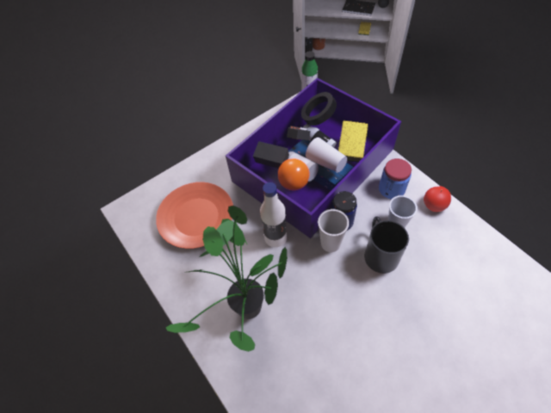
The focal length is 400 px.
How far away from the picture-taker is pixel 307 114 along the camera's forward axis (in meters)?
1.194

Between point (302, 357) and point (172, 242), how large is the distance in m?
0.446

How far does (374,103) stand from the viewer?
96.04 inches

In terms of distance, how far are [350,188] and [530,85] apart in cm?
200.8

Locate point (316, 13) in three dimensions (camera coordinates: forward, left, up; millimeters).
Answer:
(2459, -249, 1177)

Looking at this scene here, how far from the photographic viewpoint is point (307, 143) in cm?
121.1

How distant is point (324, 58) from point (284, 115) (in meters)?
1.678

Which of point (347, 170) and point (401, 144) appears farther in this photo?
point (401, 144)

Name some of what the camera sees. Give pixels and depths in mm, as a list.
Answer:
- cup (402, 210): 1074 mm
- block (270, 155): 1090 mm

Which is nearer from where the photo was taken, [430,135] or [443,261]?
[443,261]

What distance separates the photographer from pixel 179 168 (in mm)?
1239

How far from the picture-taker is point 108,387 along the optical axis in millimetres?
1648

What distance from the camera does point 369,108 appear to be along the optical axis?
3.845ft

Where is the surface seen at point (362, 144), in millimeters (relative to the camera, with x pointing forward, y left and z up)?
(1143, -245, 177)

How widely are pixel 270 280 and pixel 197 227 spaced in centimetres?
36.0

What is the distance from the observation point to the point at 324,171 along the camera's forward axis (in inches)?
44.94

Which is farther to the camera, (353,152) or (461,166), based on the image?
(461,166)

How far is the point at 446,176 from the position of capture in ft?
6.947
